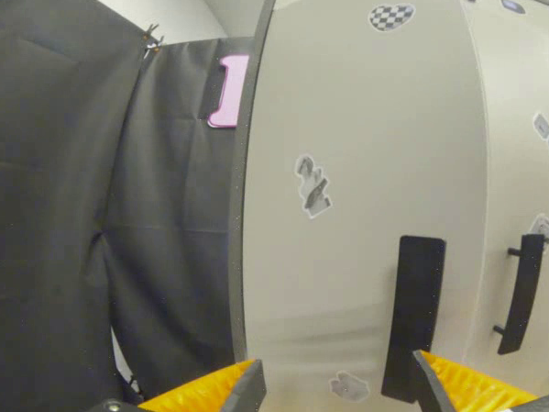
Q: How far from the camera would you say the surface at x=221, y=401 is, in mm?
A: 93 millimeters or so.
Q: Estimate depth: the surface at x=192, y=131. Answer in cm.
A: I'd estimate 93.2 centimeters.
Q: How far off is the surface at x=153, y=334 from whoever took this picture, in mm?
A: Around 829 millimeters.
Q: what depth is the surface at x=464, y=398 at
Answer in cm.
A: Depth: 6.9 centimeters.
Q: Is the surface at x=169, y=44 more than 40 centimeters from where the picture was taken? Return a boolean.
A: true
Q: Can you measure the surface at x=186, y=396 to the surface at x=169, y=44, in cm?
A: About 131.7 centimeters, straight-line.
